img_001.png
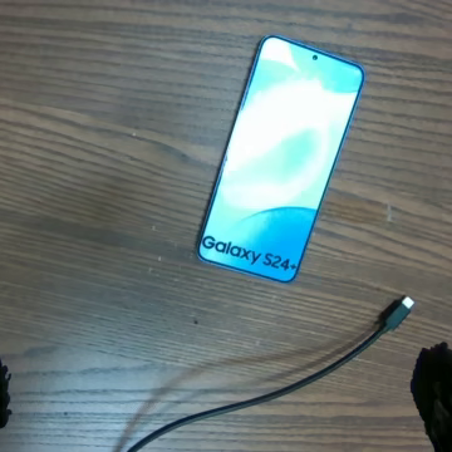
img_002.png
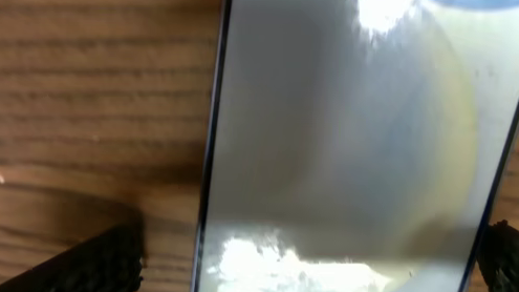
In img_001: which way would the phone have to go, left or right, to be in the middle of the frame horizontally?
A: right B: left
B
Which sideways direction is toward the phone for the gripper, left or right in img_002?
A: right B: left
A
